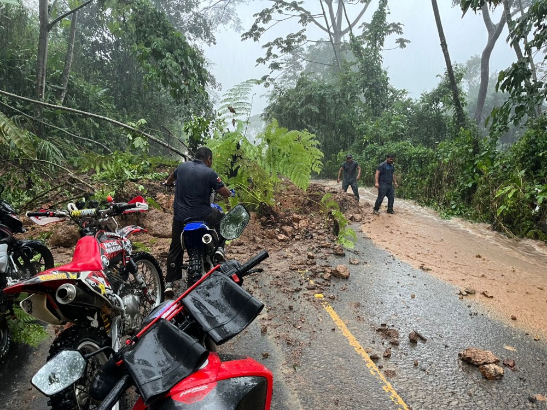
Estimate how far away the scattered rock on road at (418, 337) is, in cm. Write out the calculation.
Edges: (408, 338), (426, 338)
Actual span ≈ 17.9 cm
Apparent span = 426 - 408 = 18 px
Focal length ≈ 330 px
Depth = focal length · actual span / apparent span = 330 · 17.9 / 18 = 328.2 cm
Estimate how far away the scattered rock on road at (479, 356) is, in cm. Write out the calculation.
Edges: (458, 353), (499, 362)
Actual span ≈ 36.9 cm
Apparent span = √((499 - 458)² + (362 - 353)²) = 42 px
Depth = focal length · actual span / apparent span = 330 · 36.9 / 42 = 289.9 cm
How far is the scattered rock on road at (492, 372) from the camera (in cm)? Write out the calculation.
Edges: (479, 371), (504, 371)
Actual span ≈ 20.1 cm
Apparent span = 504 - 479 = 25 px
Depth = focal length · actual span / apparent span = 330 · 20.1 / 25 = 265.3 cm
